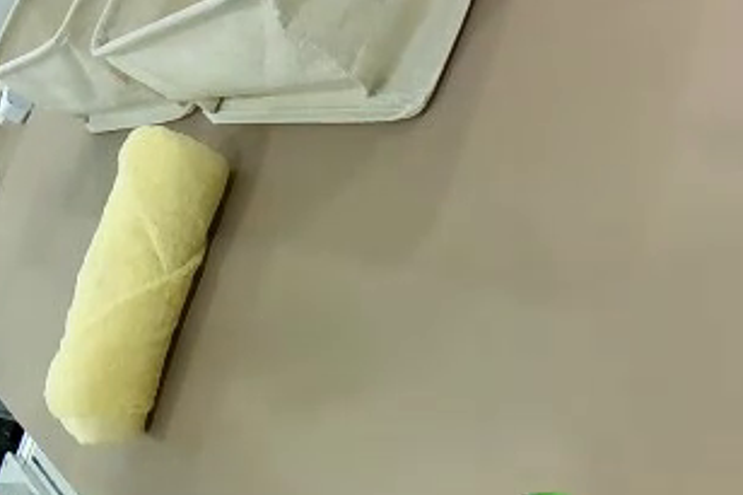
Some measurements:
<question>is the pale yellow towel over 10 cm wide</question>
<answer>no</answer>
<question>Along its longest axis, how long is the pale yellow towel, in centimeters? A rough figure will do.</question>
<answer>22 cm</answer>
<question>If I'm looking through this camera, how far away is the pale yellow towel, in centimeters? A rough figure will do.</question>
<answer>59 cm</answer>
